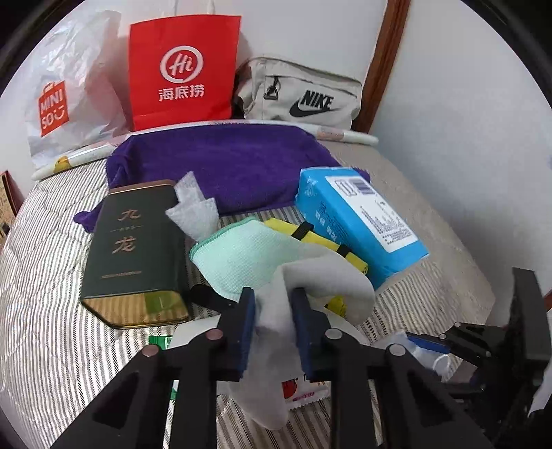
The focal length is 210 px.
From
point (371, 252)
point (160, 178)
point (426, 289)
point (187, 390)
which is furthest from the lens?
point (160, 178)

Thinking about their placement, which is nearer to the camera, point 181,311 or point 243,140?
point 181,311

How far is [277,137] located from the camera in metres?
0.39

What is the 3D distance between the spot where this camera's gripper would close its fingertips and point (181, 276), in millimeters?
64

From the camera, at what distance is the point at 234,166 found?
31.5 centimetres

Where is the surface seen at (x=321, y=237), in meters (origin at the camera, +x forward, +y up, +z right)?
(0.204, 0.002, 0.047)

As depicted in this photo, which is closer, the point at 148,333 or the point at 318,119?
the point at 148,333

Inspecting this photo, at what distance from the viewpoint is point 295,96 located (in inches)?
15.75

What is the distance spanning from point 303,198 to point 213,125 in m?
0.24

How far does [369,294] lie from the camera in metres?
0.13

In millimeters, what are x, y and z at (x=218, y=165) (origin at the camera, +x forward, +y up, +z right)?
(309, 114, -85)

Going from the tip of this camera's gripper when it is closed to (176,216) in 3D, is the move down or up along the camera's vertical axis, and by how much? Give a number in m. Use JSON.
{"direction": "up", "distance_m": 0.052}

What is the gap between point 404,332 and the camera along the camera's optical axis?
17.2 centimetres

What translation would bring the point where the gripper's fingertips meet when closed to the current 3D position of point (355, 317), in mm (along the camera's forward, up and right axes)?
(19, -26, 65)

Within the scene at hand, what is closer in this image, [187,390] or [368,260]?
[187,390]

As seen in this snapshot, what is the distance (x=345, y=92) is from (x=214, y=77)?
33.6 centimetres

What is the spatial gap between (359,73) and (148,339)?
0.85 metres

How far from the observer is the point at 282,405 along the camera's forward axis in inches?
3.97

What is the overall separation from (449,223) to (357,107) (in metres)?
0.42

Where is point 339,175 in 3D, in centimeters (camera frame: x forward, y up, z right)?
(24.3, 7.8, 8.3)

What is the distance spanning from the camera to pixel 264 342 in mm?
98

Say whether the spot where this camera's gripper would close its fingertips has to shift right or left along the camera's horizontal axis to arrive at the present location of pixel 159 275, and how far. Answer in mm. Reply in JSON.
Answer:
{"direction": "left", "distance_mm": 71}

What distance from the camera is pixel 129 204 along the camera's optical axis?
0.15 metres

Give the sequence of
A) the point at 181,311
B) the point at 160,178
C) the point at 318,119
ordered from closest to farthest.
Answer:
the point at 181,311, the point at 160,178, the point at 318,119

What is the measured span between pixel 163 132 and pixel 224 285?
326mm

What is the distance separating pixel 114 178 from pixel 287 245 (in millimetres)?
253

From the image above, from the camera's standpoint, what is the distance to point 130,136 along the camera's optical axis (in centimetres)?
28.2
